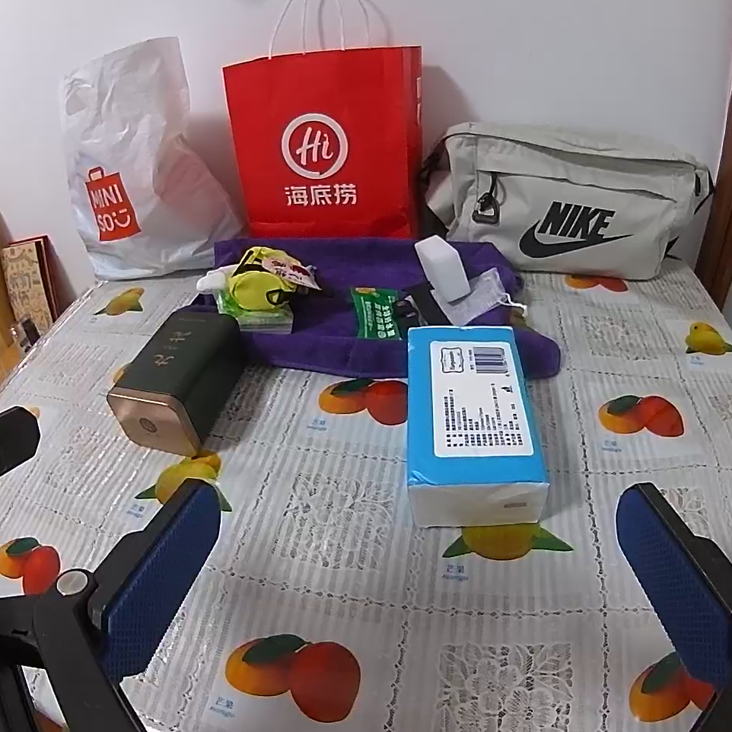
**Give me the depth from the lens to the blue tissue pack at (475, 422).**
~31.0 cm

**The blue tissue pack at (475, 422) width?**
~8.7 cm

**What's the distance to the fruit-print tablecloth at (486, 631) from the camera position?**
~24.7 cm

